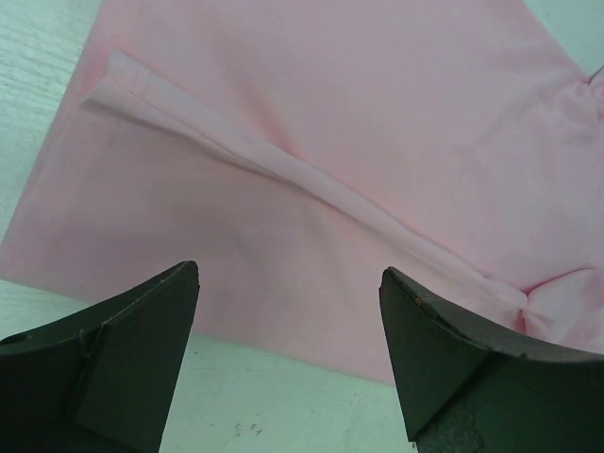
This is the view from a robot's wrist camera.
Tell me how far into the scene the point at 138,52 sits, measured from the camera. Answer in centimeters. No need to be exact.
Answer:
18 centimetres.
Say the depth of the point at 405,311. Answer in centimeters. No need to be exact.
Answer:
11 centimetres.
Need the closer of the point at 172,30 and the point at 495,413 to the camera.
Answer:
The point at 495,413.
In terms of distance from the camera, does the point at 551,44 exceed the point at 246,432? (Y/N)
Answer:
Y.
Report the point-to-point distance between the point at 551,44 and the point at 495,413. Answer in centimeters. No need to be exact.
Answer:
36 centimetres.
